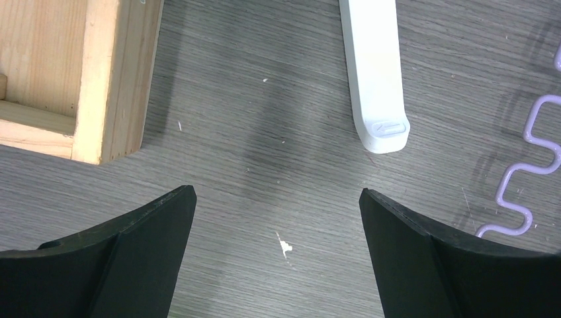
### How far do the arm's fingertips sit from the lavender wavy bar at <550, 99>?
About 192 millimeters

